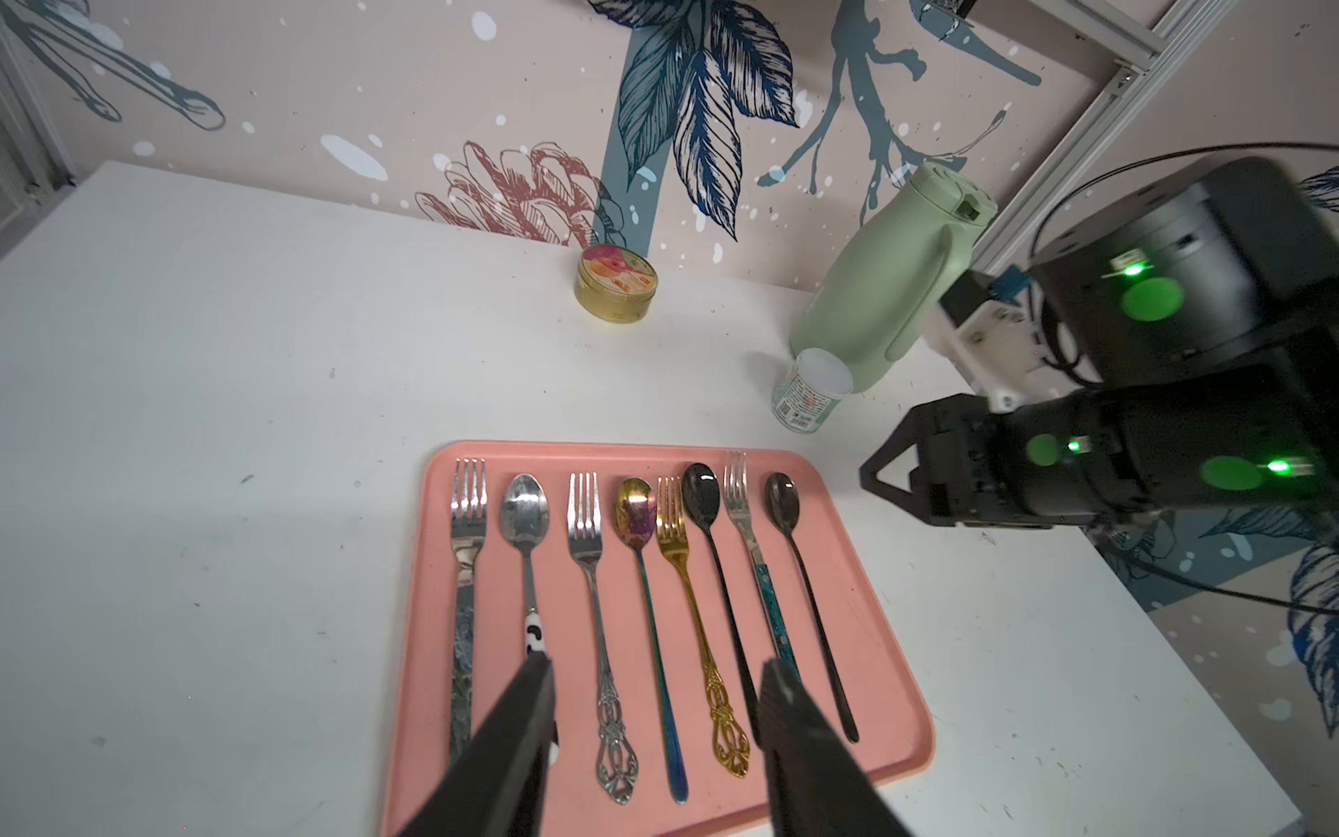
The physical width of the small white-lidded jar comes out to 6 centimeters.
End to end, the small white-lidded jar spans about 9 centimeters.
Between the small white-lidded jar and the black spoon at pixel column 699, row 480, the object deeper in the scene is the small white-lidded jar.
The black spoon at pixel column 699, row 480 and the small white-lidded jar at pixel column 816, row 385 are 18 centimeters apart.
